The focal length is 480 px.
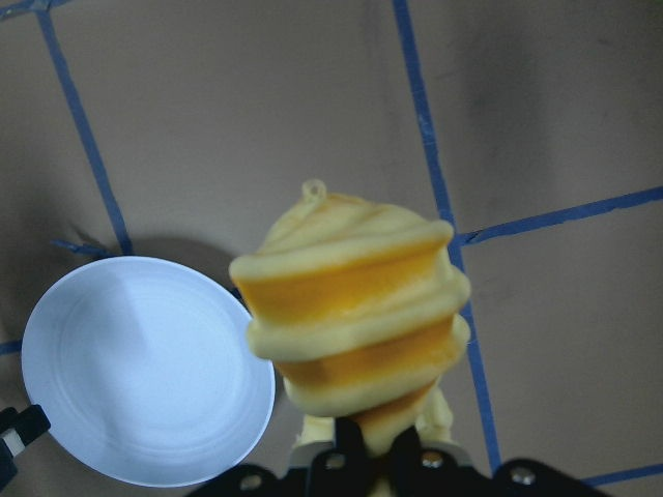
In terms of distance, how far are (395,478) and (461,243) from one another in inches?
10.87

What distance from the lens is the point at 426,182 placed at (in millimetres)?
357

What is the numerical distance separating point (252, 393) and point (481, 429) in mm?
195

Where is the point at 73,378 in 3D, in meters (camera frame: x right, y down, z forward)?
(-0.215, 0.107, 0.397)

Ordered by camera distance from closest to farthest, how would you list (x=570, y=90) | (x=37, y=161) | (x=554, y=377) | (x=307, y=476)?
(x=307, y=476)
(x=570, y=90)
(x=37, y=161)
(x=554, y=377)

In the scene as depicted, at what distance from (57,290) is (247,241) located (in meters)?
0.145

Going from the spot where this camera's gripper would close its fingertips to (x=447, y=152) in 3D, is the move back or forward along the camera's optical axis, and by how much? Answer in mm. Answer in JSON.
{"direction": "forward", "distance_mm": 191}

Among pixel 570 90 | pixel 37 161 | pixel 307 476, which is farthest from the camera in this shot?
pixel 37 161

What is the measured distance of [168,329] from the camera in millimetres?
391

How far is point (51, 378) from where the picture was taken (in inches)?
15.30

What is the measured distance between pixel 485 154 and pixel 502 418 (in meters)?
0.220

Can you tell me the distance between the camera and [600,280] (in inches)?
14.64

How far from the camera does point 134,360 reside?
1.308 ft

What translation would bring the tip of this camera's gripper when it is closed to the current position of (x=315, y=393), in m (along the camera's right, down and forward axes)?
(-0.016, -0.021, -0.040)

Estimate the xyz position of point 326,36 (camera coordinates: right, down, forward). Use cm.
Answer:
(-0.5, -14.7, 33.4)

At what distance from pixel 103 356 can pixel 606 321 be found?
40.8cm

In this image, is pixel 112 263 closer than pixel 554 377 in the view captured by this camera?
Yes

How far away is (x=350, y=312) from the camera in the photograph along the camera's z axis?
11.6 centimetres

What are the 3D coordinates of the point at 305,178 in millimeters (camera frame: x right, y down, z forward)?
(-21, -52, 359)

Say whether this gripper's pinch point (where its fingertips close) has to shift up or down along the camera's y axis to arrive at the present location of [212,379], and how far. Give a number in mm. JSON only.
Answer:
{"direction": "down", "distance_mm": 51}

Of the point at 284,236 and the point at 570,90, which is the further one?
the point at 570,90

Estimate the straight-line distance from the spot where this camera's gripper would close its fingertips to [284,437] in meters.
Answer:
0.284

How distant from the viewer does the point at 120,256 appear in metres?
0.379

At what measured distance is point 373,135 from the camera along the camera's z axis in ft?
1.148

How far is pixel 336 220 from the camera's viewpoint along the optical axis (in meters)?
0.123

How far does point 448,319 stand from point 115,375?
36.2cm
